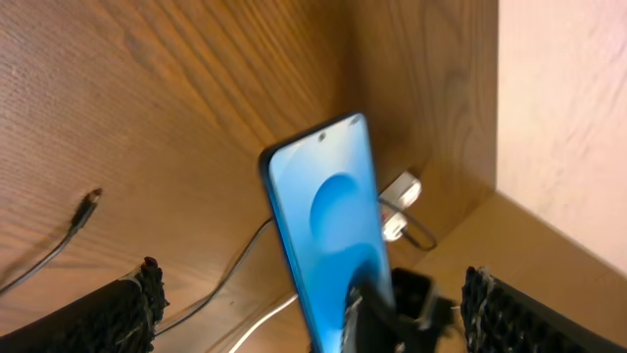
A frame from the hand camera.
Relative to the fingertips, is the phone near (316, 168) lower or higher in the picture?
higher

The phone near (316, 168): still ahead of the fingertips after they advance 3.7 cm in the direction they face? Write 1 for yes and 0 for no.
1

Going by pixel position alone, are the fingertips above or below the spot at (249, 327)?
above

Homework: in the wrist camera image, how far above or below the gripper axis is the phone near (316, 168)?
0.6 cm up

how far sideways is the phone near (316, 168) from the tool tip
0.1 cm to the right

